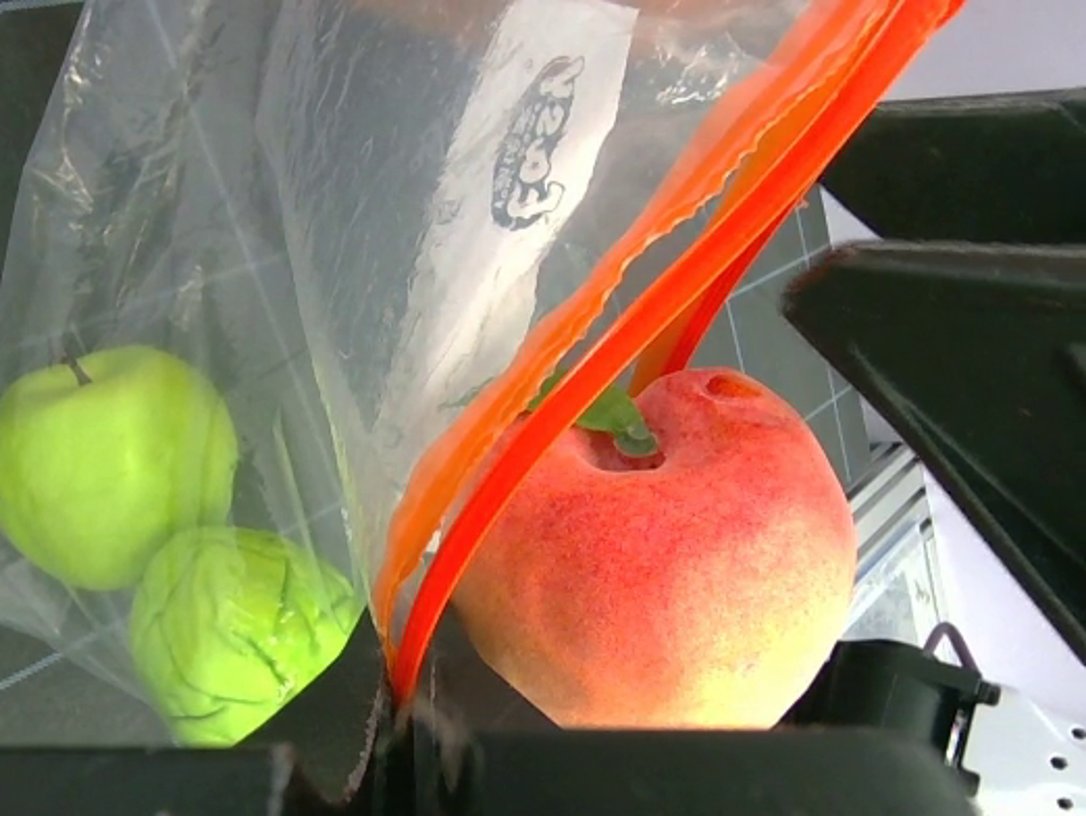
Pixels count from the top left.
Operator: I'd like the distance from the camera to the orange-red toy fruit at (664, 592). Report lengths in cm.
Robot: I'd estimate 12.1 cm.
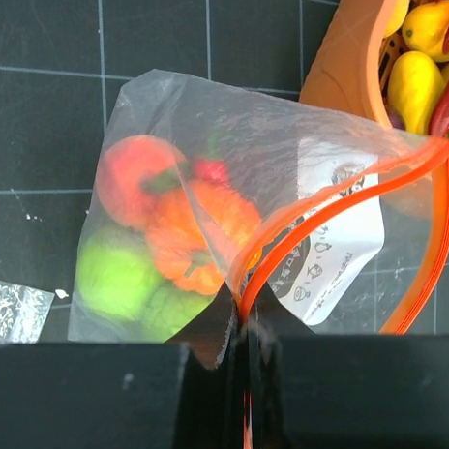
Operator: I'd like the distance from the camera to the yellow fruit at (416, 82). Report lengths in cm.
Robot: I'd estimate 40.2 cm.
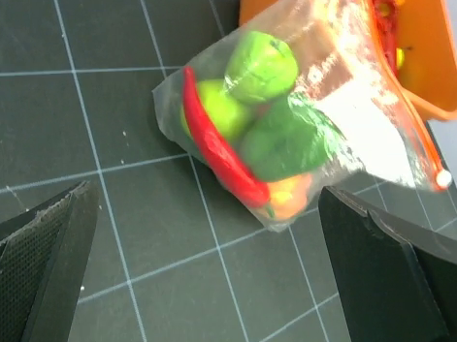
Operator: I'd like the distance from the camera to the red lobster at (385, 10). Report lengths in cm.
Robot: I'd estimate 57.3 cm.
